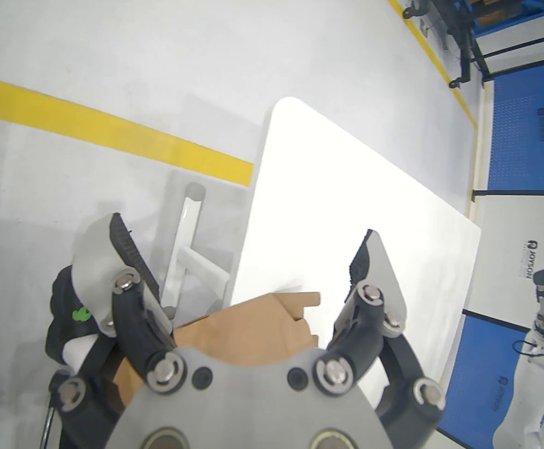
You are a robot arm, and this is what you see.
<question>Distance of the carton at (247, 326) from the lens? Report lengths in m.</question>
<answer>approx. 0.240 m</answer>
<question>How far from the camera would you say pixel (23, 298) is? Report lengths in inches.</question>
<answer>approx. 20.7 in</answer>
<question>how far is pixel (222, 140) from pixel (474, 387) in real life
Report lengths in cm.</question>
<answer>approx. 372.5 cm</answer>
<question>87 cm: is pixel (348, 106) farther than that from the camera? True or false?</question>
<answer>true</answer>
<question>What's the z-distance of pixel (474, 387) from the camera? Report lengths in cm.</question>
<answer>approx. 248.7 cm</answer>
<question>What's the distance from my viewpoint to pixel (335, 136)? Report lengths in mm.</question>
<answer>approx. 284 mm</answer>
